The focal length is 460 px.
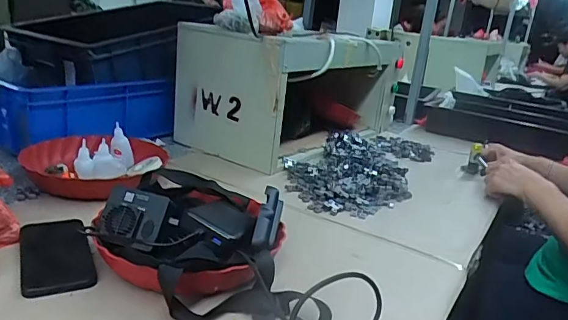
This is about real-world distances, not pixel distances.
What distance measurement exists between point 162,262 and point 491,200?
78.1cm

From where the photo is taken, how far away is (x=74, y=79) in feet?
3.431

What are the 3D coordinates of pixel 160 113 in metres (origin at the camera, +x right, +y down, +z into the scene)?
(-0.305, -0.115, 1.130)

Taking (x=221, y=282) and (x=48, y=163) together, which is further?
(x=48, y=163)

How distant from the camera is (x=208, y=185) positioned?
0.687 m

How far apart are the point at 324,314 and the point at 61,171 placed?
58.1cm

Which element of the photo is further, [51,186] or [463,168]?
[463,168]

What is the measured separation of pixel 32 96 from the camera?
892 millimetres

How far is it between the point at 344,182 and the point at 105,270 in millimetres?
506

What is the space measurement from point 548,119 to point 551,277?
1.203 metres

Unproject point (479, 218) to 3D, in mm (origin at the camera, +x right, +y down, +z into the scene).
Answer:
(384, 115, 903)

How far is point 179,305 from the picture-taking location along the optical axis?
19.65 inches

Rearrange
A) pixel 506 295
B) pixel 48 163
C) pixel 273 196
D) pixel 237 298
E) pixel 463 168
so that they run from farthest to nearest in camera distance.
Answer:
pixel 463 168 → pixel 506 295 → pixel 48 163 → pixel 273 196 → pixel 237 298

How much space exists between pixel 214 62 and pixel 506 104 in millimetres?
1350

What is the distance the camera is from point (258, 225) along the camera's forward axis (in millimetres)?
611

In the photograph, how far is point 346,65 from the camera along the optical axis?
1.175m

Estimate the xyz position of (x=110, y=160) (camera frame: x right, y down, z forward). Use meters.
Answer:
(-0.302, 0.002, 0.800)

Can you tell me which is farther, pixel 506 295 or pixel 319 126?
pixel 319 126

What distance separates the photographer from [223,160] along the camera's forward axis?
1.045 meters

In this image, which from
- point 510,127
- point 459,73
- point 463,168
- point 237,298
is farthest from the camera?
point 459,73

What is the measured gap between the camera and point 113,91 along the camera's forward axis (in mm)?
1022

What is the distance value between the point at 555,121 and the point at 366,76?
98.9 cm

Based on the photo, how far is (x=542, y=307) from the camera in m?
1.017
